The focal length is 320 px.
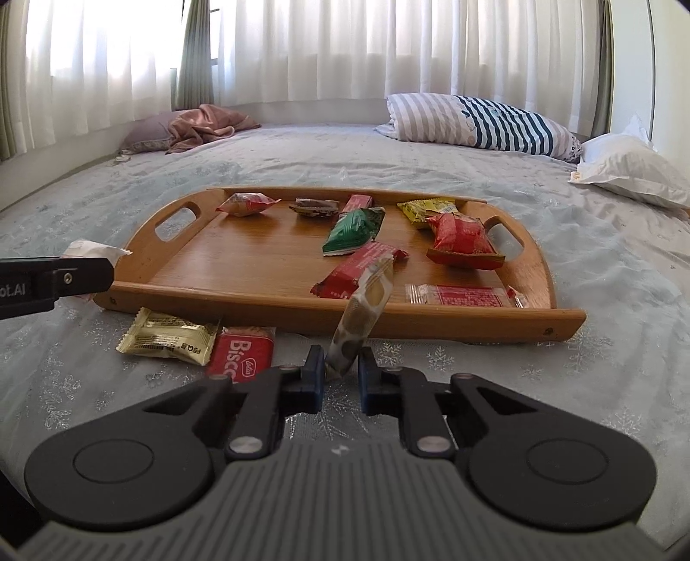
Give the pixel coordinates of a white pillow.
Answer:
[630,171]

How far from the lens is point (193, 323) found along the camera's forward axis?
18.5 cm

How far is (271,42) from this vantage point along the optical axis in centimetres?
138.3

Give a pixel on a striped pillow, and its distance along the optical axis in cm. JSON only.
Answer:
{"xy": [479, 121], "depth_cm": 109.9}

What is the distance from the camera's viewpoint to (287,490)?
1.73 inches

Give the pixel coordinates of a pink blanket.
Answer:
[207, 125]

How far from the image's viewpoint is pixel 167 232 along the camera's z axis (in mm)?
320

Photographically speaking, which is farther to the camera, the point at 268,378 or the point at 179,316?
the point at 179,316

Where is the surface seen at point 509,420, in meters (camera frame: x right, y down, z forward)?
(0.038, 0.033, 0.060)

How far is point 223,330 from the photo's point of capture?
185 mm

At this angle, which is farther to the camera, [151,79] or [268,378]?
[151,79]

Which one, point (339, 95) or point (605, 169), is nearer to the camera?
point (605, 169)

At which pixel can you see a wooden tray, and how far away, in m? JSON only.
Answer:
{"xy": [268, 259], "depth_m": 0.271}

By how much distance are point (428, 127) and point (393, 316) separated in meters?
1.101

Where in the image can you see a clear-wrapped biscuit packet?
(365, 309)

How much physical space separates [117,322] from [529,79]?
1922mm

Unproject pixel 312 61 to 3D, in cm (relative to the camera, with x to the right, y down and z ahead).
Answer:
(-15.4, -113.5, 142.7)

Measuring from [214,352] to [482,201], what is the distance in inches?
14.60

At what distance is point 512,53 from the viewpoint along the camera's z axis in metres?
1.234

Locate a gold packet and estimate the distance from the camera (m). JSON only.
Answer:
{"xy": [170, 337], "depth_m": 0.174}

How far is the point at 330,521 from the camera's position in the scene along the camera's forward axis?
38 millimetres

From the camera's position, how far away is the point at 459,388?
82 millimetres

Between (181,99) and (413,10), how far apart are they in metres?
1.296
